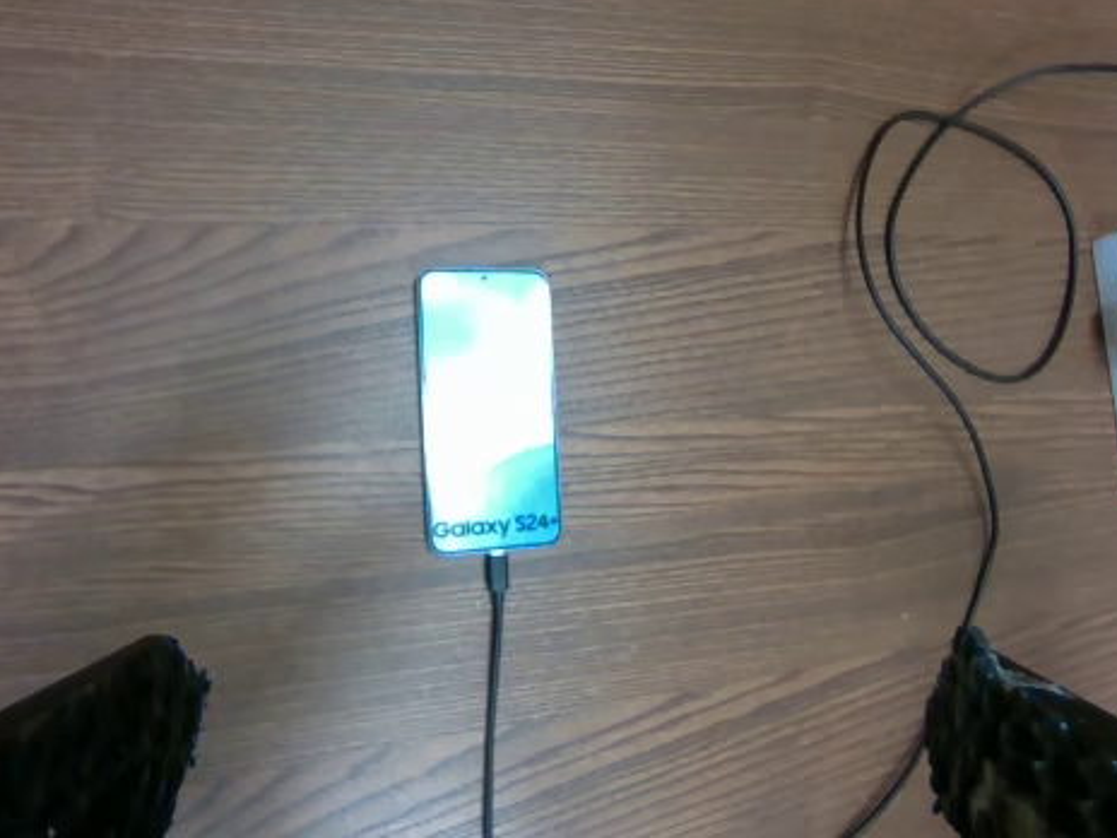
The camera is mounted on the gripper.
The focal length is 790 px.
The span of the smartphone along its longest direction is 6.2 inches.
The range from the camera to the smartphone is 17.6 inches.
The breadth of the smartphone is about 3.0 inches.
